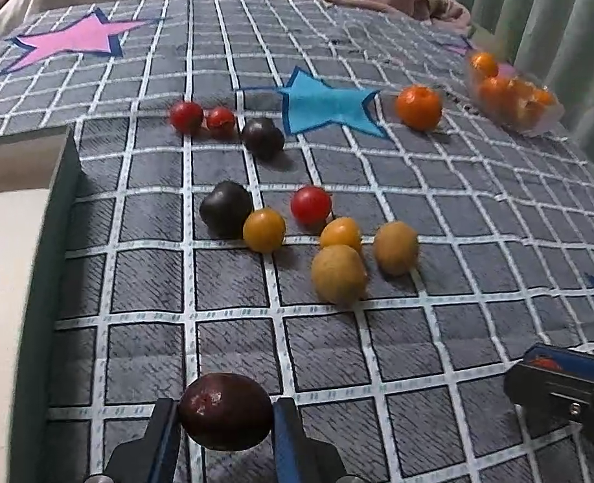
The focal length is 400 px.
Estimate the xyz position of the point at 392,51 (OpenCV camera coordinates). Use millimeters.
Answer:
(128, -243, 462)

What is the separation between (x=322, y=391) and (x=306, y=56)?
0.349m

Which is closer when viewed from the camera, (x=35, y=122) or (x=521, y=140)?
(x=35, y=122)

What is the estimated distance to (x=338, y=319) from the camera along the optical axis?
181 mm

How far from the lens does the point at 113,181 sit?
0.720ft

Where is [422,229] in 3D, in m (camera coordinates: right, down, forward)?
(0.076, -0.009, 0.235)

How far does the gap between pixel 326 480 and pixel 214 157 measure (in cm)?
21.0

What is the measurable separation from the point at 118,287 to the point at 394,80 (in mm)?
344

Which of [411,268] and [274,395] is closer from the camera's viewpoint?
[274,395]

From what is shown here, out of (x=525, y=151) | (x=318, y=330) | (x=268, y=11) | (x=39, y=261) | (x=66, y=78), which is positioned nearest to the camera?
(x=39, y=261)

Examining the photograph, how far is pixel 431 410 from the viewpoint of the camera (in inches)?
6.22

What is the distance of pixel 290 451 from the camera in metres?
0.087

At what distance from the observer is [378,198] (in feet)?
0.810

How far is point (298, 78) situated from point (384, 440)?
308mm

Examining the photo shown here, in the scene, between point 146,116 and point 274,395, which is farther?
point 146,116

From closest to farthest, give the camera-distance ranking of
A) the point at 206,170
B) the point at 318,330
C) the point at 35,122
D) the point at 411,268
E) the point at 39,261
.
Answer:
the point at 39,261 → the point at 318,330 → the point at 411,268 → the point at 206,170 → the point at 35,122

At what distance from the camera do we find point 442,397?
0.163 m

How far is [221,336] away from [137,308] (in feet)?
0.132

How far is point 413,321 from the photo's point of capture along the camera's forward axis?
18.8cm

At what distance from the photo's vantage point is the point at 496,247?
23.8cm

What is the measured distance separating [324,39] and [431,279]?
35.0 centimetres

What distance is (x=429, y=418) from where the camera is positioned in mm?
155

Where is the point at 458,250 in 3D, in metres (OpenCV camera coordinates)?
(0.099, 0.002, 0.230)
